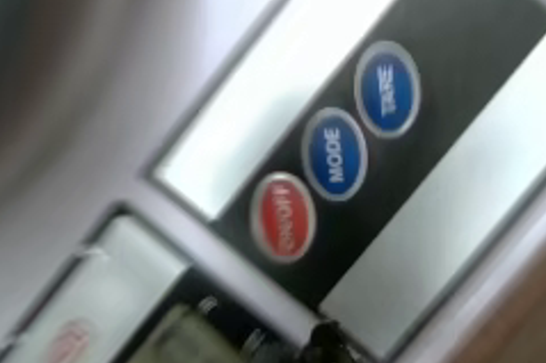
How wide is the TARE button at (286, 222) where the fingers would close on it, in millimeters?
11 mm.
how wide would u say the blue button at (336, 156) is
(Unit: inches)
0.4 in.
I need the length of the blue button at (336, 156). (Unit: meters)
0.016 m.
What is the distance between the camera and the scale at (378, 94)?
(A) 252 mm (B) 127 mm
B
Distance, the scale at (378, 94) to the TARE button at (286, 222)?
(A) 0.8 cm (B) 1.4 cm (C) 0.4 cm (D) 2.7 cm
D
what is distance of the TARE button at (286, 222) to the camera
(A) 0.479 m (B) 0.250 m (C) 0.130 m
C
